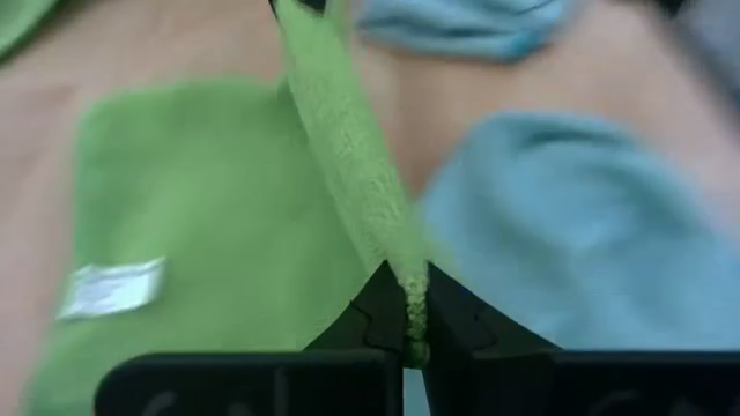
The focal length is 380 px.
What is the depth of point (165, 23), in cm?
24.8
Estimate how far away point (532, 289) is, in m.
0.14
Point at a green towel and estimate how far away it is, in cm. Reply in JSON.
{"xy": [237, 184], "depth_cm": 17.7}
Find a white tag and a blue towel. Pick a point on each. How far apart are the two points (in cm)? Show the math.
White tag: at (111, 289), depth ≈ 14.8 cm
Blue towel: at (487, 29), depth ≈ 22.7 cm
Difference in the image plane ≈ 22.5 cm
Depth difference = 22.7 − 14.8 = 7.9 cm
Total distance = √(difference in the image plane² + depth difference²) = √(22.5² + 7.9²) = 23.8 cm
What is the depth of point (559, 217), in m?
0.15
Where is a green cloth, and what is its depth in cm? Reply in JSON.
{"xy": [27, 19], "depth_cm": 23.6}
